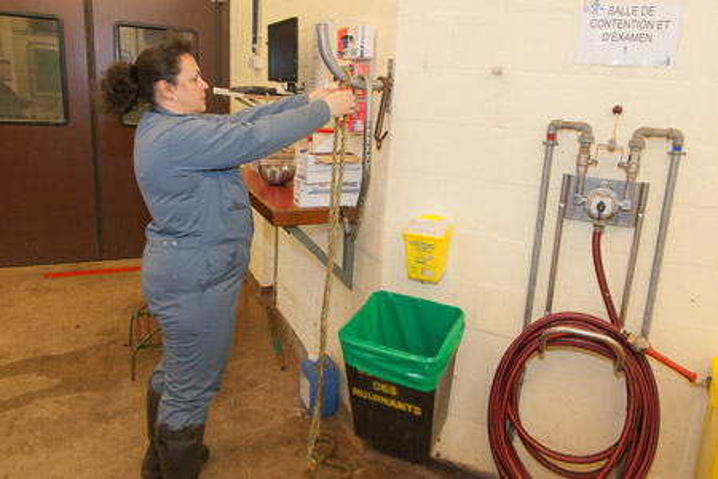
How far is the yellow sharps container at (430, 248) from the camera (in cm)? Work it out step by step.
Edge pixels: (429, 214), (429, 283)
True span ≈ 22.5 cm
Span in the image = 283 - 214 = 69 px
Focal length ≈ 560 px
Distance from the camera = focal length · true span / span in the image = 560 · 22.5 / 69 = 182.6 cm
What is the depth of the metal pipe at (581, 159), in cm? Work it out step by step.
Edge pixels: (587, 123), (578, 196)
True span ≈ 21.8 cm
Span in the image = √((587 - 578)² + (196 - 123)²) = 74 px
Distance from the camera = focal length · true span / span in the image = 560 · 21.8 / 74 = 165.0 cm
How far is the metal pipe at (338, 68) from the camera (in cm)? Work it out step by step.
Edge pixels: (315, 25), (380, 91)
True span ≈ 27.7 cm
Span in the image = √((380 - 315)² + (91 - 25)²) = 93 px
Distance from the camera = focal length · true span / span in the image = 560 · 27.7 / 93 = 166.8 cm
